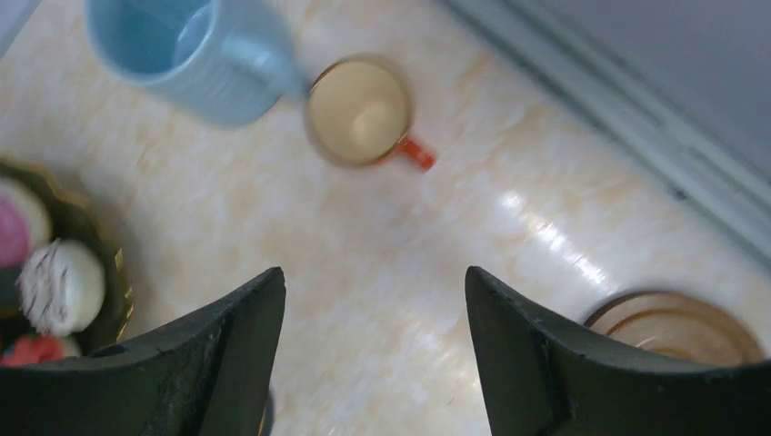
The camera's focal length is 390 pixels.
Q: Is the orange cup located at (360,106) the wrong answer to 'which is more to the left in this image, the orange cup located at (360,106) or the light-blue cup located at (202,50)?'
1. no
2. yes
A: 2.
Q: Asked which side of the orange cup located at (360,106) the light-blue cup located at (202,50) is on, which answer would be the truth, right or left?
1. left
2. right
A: 1.
